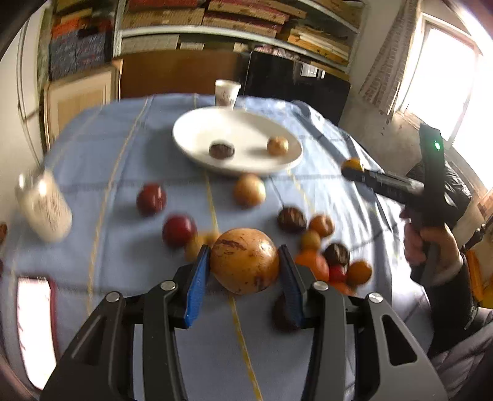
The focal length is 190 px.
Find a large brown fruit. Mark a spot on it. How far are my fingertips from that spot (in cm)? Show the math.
Where the fingertips would meet: at (243, 252), depth ≈ 13.1 cm
Large brown fruit: at (243, 255), depth ≈ 10.4 cm
Ahead = object depth - fingertip depth = 10.4 - 13.1 = -2.7 cm
Right of the fingertips ≈ 0.0 cm
Down from the fingertips ≈ -0.5 cm
Straight-line distance = √(ahead² + right² + down²) = √((-2.7)² + 0.0² + (-0.5)²) = 2.7 cm
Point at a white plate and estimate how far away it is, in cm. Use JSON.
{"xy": [197, 128], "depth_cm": 37.6}
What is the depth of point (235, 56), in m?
1.023
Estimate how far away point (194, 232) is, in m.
0.197
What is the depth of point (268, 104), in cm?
62.0
